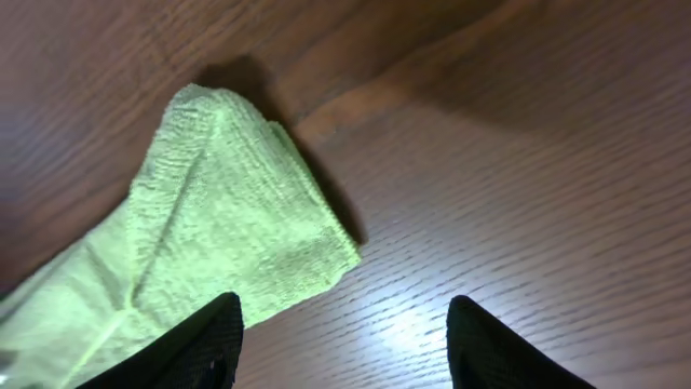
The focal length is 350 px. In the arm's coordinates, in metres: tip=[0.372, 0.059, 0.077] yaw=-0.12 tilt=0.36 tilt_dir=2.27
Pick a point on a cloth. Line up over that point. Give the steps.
Cloth: at (224, 226)
Going straight down, the gripper lands at: (389, 231)
Error right in the picture: about -0.086 m
Error up in the picture: about 0.001 m
Picture right, in the arm's axes = (cos(yaw), sin(yaw)) = (cos(-0.12), sin(-0.12)) = (0.993, -0.120)
Picture up, in the arm's axes = (-sin(yaw), cos(yaw)) = (0.120, 0.993)
Move = error right * picture right + error up * picture up = -0.086 * (0.993, -0.120) + 0.001 * (0.120, 0.993) = (-0.085, 0.011) m
Goal = tip + move = (0.372, 0.059) + (-0.085, 0.011) = (0.287, 0.070) m
Distance to move = sqrt((-0.085)^2 + 0.011^2) = 0.086 m
Already lined up (within 0.02 m)? 0.086 >= 0.02, so no
